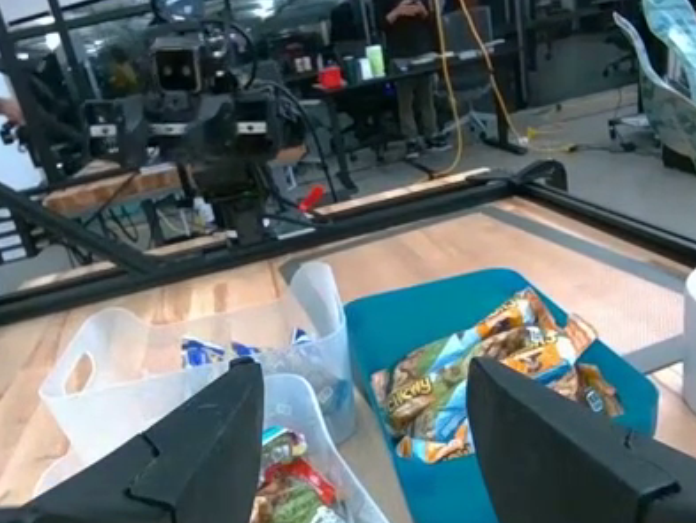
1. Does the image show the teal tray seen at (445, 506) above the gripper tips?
No.
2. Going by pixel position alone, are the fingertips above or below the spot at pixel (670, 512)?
In the photo, the fingertips are above the spot at pixel (670, 512).
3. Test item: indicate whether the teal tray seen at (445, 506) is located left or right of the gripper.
The teal tray seen at (445, 506)? right.
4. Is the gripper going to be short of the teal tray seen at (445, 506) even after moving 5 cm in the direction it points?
yes
